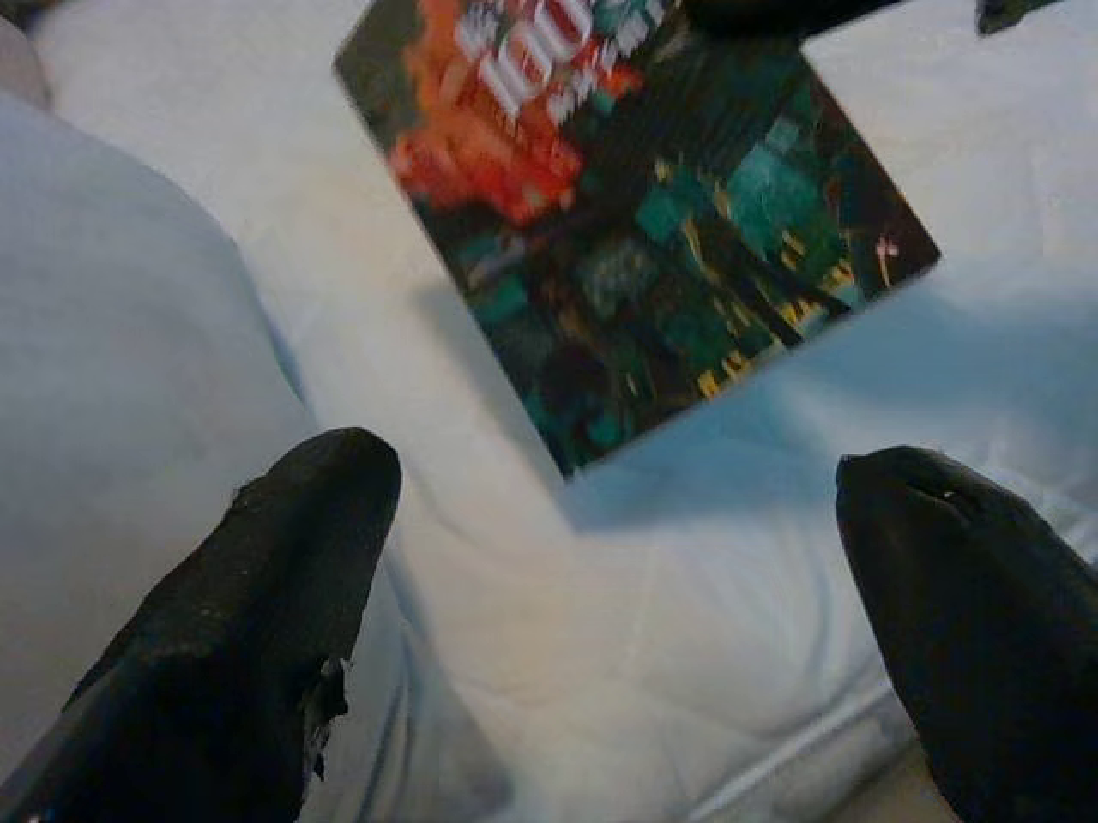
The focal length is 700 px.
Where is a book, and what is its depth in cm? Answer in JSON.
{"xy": [654, 206], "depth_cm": 23.0}
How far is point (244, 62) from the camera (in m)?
0.650
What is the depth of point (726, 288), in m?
0.222
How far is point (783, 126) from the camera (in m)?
0.203
